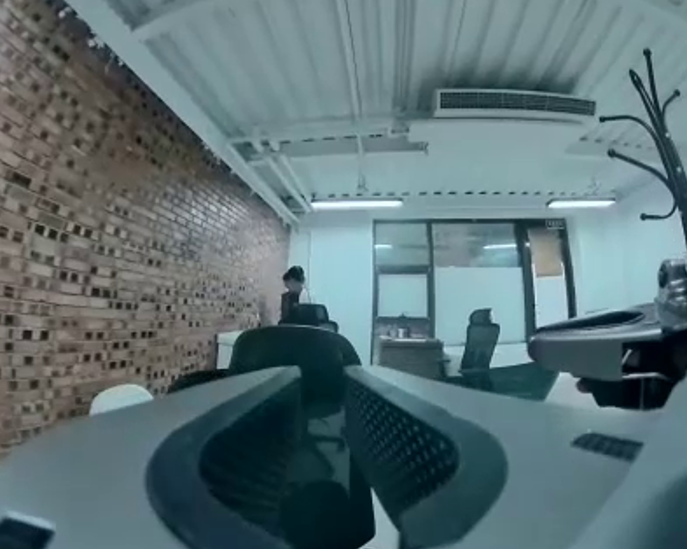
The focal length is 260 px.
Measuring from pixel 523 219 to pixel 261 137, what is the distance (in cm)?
709.4

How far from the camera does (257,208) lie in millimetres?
4438

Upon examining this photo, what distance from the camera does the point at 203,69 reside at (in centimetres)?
217.5

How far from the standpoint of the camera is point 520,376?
3885mm

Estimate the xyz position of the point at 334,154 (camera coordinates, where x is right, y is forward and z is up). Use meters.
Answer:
(-0.123, 3.805, 1.821)

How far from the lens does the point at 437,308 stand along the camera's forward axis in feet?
21.471

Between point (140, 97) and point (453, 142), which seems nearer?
point (140, 97)

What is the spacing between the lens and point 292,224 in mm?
6496

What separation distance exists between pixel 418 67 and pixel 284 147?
7.718ft

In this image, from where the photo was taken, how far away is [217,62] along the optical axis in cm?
211.5

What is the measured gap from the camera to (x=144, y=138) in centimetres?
177.4

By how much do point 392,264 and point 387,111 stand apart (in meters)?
4.213

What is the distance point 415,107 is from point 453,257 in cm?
450.0

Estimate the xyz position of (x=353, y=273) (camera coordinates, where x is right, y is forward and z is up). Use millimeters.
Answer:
(260, 6603, 19)

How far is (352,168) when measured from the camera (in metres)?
4.791

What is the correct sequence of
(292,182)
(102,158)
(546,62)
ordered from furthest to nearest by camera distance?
(292,182) → (546,62) → (102,158)

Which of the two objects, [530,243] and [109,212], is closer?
[109,212]
